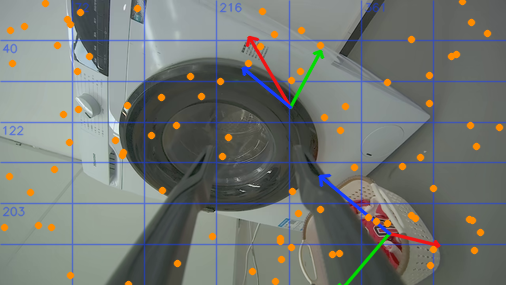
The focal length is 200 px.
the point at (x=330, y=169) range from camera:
22.8 in
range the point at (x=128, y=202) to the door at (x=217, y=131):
45.1 in
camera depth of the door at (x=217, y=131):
21.5 in
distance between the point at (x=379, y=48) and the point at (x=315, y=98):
22.2 in
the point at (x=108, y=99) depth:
17.8 in
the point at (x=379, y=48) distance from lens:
30.1 in
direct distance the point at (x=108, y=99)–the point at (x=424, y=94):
33.0 in
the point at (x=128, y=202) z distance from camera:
51.4 in
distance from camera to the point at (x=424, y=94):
21.3 in
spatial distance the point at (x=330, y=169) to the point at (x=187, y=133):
16.9 in
